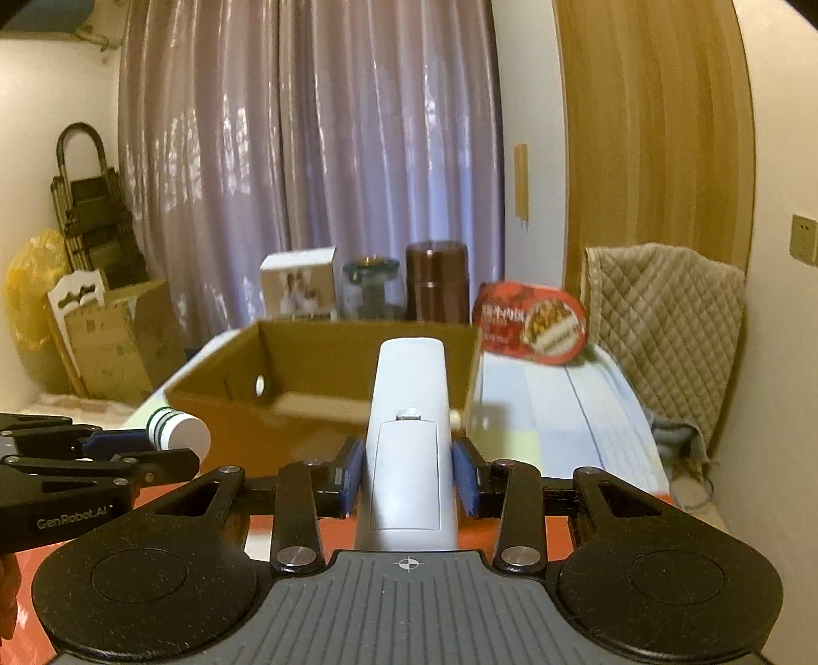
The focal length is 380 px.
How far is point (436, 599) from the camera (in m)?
0.048
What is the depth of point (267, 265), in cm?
63.1
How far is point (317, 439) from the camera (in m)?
0.327
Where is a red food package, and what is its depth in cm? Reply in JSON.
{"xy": [526, 322], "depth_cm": 63.0}
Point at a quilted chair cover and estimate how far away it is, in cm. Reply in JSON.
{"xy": [665, 310], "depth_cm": 63.2}
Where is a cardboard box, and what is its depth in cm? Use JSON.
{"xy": [282, 396], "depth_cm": 58.8}
